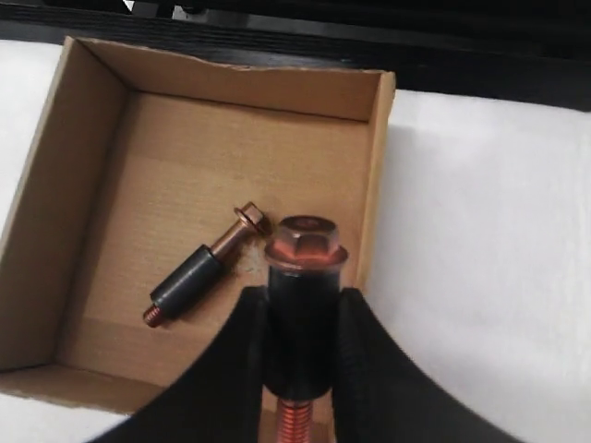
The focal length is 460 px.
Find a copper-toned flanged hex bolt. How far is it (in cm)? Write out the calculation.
Location: (189, 281)
Edges: (147, 324), (260, 211)
Size in the image = sqrt((260 - 147)^2 + (324 - 211)^2) = 160 px
Physical size ≈ 7.4 cm
Depth = focal length * physical size / size in the image = 460 * 7.4 / 160 = 21.3 cm
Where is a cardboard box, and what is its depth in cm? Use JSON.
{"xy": [157, 140], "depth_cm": 25.0}
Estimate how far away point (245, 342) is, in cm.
9.1
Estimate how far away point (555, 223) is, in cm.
22.1
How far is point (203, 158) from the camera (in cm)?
24.5
